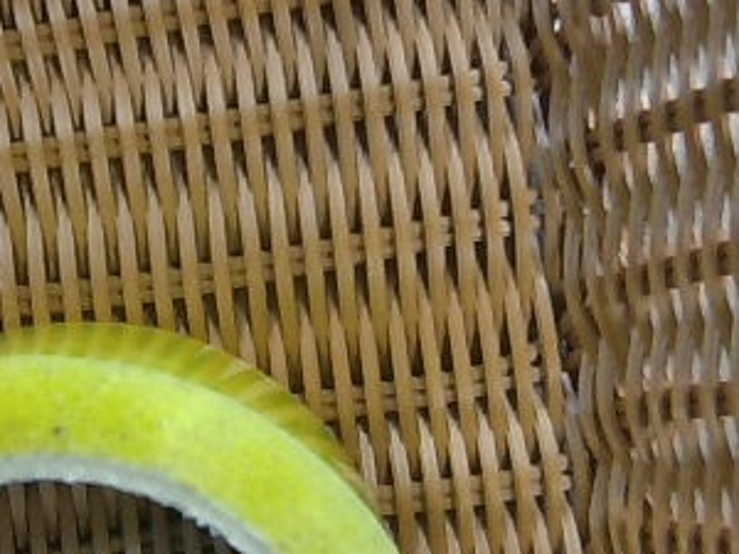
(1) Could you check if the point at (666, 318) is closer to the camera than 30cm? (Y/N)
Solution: Y
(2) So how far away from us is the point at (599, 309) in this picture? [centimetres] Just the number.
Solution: 20.0
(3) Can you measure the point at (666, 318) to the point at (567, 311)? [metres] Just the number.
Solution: 0.025
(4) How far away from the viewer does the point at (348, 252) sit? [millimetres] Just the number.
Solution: 203
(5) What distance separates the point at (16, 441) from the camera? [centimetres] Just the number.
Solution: 13.8
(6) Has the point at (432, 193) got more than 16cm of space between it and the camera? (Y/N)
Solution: Y
